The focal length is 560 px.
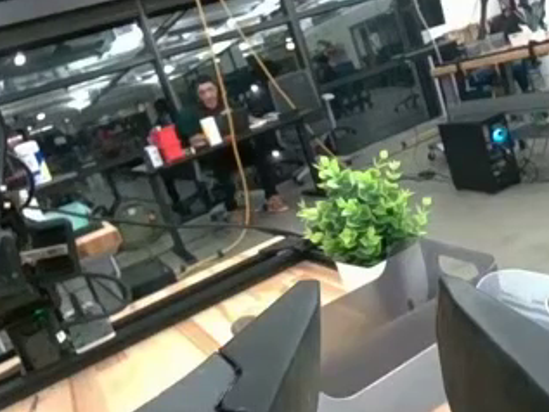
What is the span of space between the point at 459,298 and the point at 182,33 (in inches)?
191.87

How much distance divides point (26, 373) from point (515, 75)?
3.517m

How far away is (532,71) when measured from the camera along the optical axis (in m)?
3.391

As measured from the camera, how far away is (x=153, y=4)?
4.603 meters

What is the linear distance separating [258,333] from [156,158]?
13.060 ft

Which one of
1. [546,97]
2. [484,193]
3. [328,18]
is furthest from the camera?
[328,18]

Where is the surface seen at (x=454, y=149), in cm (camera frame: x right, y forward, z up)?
(119.4, 363.7, 37.3)

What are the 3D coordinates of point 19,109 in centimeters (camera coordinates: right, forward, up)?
(-184.5, 434.8, 70.3)

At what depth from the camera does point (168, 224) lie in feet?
13.685

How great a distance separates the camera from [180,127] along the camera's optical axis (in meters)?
4.067

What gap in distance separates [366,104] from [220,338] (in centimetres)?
475.9

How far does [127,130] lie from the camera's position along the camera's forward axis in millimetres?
4569

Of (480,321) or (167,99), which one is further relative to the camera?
(167,99)

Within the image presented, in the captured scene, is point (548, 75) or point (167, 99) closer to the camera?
point (548, 75)

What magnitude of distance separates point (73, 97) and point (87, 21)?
59.4 cm

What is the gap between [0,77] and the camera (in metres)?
4.327

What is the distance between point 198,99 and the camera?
462.1 cm

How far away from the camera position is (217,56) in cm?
478.0

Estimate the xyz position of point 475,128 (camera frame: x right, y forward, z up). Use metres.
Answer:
(1.250, 3.403, 0.480)

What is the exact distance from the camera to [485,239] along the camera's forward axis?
2847 mm

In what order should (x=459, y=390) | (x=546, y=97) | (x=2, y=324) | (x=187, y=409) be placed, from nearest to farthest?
1. (x=187, y=409)
2. (x=459, y=390)
3. (x=2, y=324)
4. (x=546, y=97)

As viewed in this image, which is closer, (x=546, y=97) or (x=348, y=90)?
(x=546, y=97)

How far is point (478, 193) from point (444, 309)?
3747 mm
